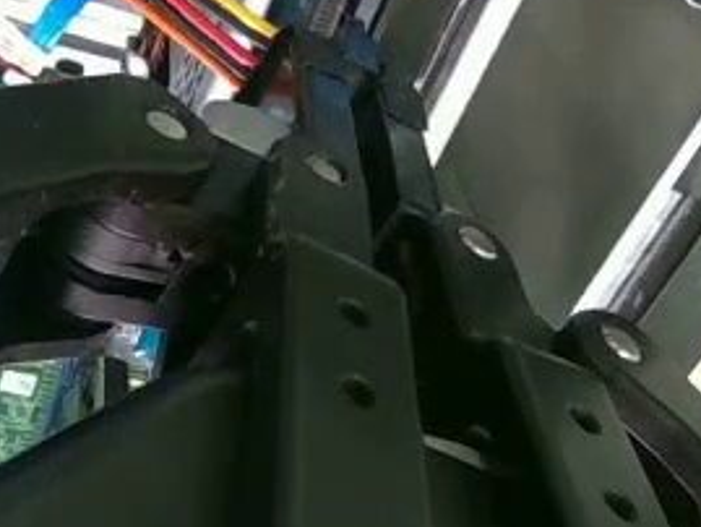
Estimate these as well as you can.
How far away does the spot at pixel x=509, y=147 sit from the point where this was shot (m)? 0.28
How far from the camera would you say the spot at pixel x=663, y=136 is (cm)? 20
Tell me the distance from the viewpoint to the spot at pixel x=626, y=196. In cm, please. 20
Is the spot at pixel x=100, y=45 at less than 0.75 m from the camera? Yes.
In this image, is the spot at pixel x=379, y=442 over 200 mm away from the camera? No.
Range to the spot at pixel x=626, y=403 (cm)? 12
